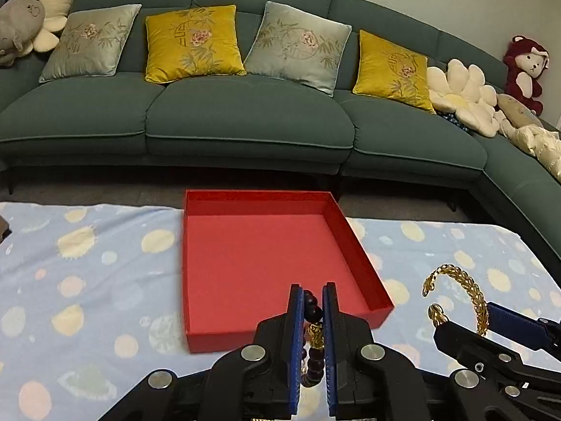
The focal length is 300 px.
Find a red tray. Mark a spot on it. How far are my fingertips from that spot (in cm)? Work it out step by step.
Where the fingertips would meet: at (315, 298), depth ~ 13.1 cm
Red tray: at (247, 245), depth ~ 43.8 cm
Ahead = object depth - fingertip depth = 43.8 - 13.1 = 30.7 cm
Right of the fingertips ~ -10.1 cm
Down from the fingertips ~ 0.3 cm
Total distance = sqrt(ahead**2 + right**2 + down**2) = sqrt(30.7**2 + (-10.1)**2 + 0.3**2) = 32.3 cm
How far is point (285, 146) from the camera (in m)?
0.956
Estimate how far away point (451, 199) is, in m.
1.501
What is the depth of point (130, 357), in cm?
26.0
